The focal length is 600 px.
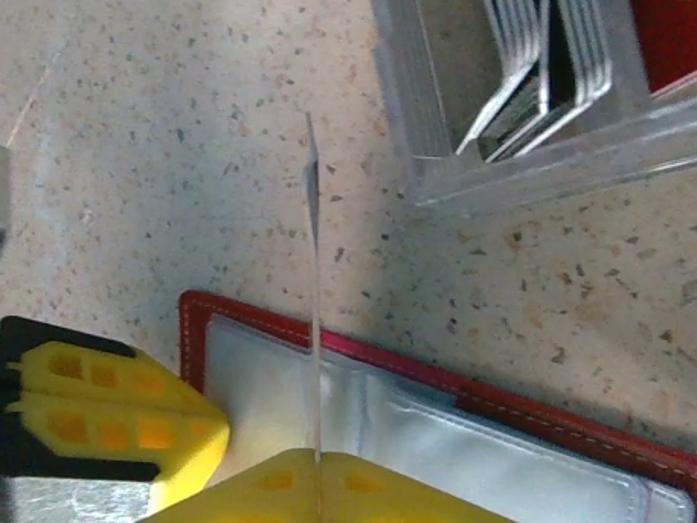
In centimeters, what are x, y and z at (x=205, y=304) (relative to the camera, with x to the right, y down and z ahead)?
(-4.6, 1.4, 18.8)

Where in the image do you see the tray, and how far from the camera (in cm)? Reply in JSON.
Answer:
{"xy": [433, 118], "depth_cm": 13.3}

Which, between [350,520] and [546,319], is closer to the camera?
[350,520]

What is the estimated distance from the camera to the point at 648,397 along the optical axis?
0.114 metres

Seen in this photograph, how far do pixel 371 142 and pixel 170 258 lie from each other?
0.301 ft

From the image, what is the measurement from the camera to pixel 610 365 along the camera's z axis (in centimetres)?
11.7

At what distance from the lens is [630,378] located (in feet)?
0.379

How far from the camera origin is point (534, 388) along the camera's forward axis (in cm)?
12.7

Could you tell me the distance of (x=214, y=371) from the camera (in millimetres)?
185

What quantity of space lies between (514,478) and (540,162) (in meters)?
0.064

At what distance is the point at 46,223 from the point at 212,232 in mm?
115

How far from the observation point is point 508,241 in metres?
0.127

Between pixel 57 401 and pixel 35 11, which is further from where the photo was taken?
pixel 35 11

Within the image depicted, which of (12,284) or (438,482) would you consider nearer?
(438,482)

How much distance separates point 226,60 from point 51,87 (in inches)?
4.36

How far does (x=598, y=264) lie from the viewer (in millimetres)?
116

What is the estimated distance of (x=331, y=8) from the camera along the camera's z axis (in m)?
0.147

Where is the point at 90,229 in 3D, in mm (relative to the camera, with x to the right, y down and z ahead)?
(-103, -13, 233)
